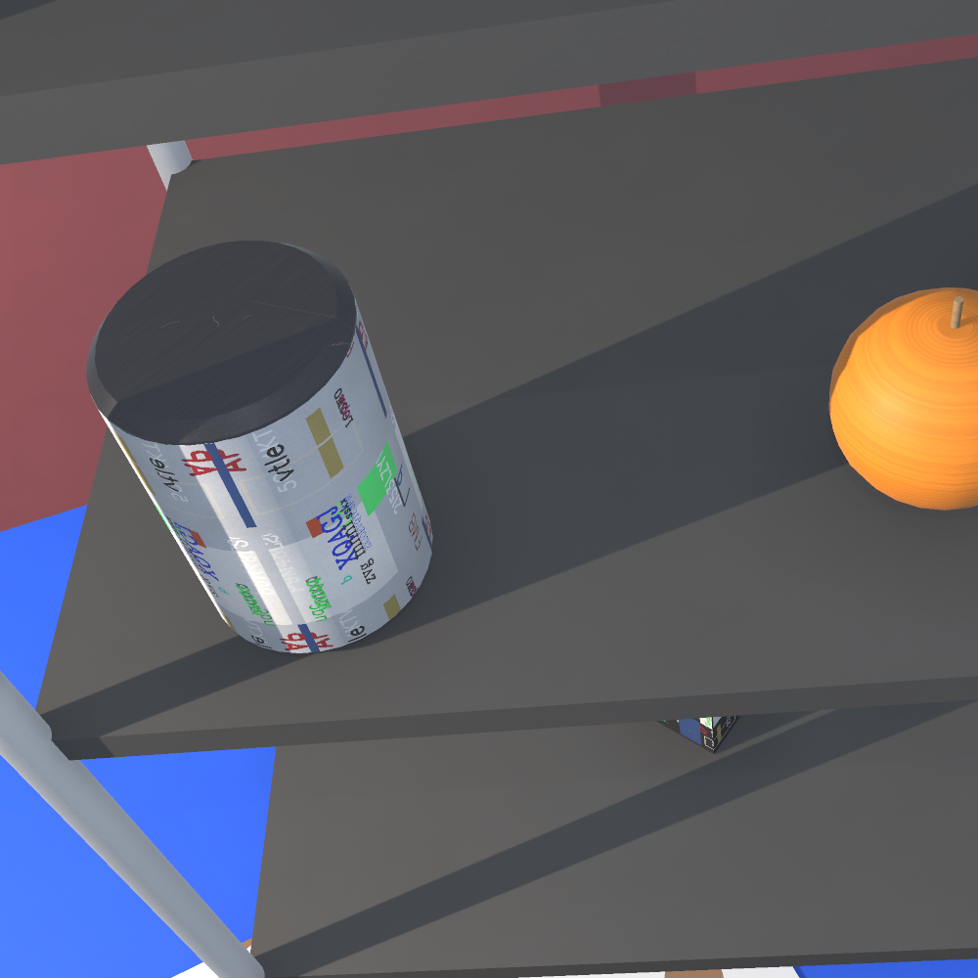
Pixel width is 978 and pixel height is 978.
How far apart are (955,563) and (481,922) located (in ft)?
0.94

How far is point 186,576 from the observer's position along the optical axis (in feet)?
1.45

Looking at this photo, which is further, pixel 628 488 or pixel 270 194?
pixel 270 194

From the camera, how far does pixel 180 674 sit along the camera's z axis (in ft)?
1.37

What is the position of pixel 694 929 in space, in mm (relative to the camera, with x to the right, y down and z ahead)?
(87, 187, 564)

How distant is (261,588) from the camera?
38.2 cm

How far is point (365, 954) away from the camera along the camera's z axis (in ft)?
1.91

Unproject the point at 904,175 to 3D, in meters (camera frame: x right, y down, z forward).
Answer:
(0.157, -0.119, 0.504)

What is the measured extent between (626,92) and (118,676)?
0.46 metres

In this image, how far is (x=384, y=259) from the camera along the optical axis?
524mm

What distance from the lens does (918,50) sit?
76.9cm

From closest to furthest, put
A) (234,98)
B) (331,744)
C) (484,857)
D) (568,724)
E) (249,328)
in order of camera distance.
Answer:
(234,98) → (249,328) → (568,724) → (484,857) → (331,744)

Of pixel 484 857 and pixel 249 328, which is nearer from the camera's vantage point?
pixel 249 328

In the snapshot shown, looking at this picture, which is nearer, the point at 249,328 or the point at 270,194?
the point at 249,328

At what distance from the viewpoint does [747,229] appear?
500mm

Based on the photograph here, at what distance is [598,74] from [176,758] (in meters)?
0.53

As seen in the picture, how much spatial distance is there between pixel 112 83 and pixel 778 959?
0.46m

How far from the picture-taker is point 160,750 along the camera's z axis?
41.5 cm

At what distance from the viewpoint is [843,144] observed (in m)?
0.52

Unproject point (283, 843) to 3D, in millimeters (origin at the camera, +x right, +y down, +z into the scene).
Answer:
(-96, 165, 621)

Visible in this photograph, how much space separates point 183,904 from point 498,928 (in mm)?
145

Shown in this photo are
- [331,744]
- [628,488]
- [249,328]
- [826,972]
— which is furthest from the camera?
[331,744]

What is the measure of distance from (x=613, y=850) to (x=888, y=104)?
0.34m
